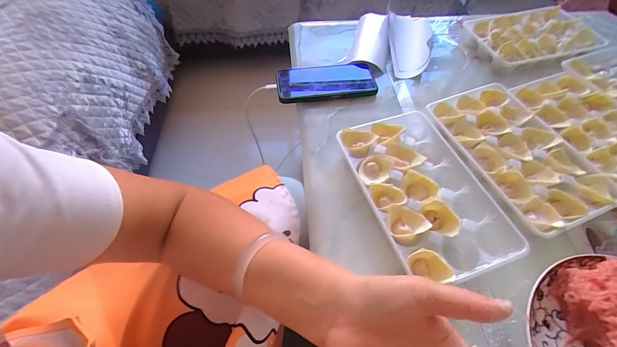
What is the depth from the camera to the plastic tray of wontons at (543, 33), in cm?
55.2
